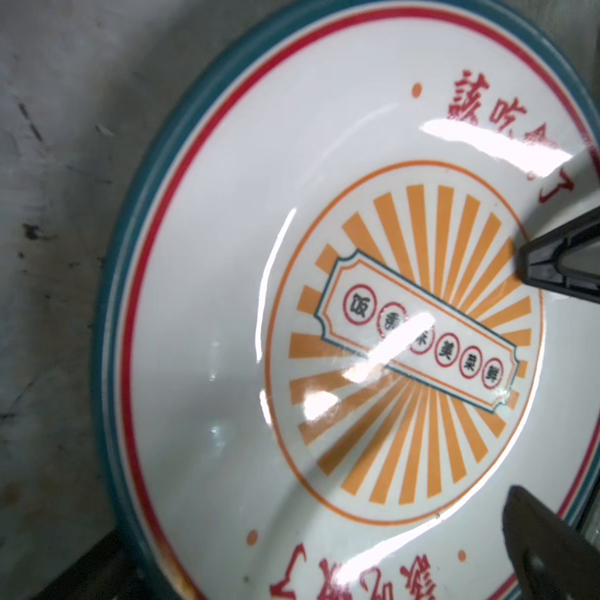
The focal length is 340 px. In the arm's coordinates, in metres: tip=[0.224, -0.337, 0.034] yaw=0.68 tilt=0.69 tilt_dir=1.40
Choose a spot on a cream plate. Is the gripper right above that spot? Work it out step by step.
Cream plate: at (339, 378)
Spot straight below the gripper: (313, 477)
Gap right in the picture ≈ 0.009 m
Gap up in the picture ≈ 0.029 m
Picture right, in the arm's axes = (cos(yaw), sin(yaw)) = (cos(0.68), sin(0.68)) = (0.778, 0.629)
Picture up, in the arm's axes = (-sin(yaw), cos(yaw)) = (-0.629, 0.778)
Move = gap right × picture right + gap up × picture up = 0.009 × (0.778, 0.629) + 0.029 × (-0.629, 0.778) = (-0.011, 0.028) m
New position = tip + move = (0.224, -0.337) + (-0.011, 0.028) = (0.213, -0.309) m
Distance to move = √((-0.011)² + 0.028²) = 0.030 m
Lined up (within 0.02 m)? 0.030 ≥ 0.02, so no
